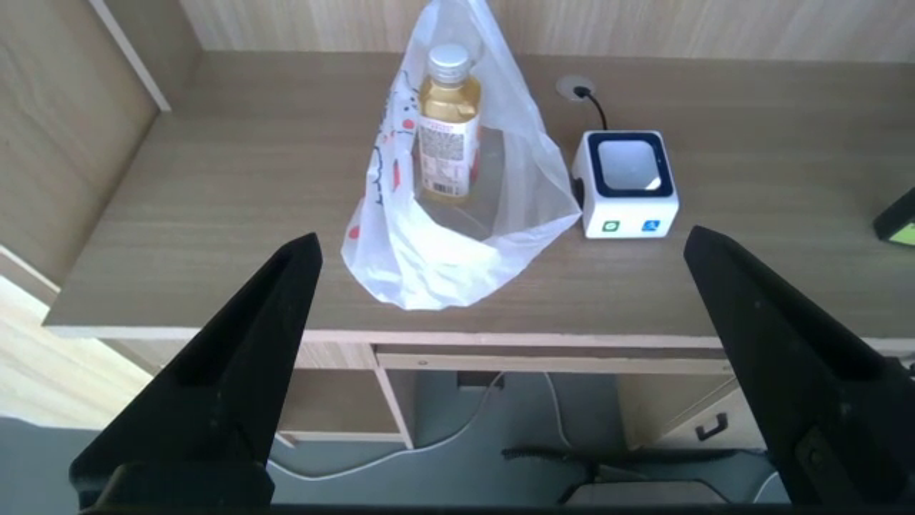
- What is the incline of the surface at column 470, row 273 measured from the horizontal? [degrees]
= 82
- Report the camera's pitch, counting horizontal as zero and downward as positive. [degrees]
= 55
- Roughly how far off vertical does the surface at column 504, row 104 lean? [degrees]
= 30
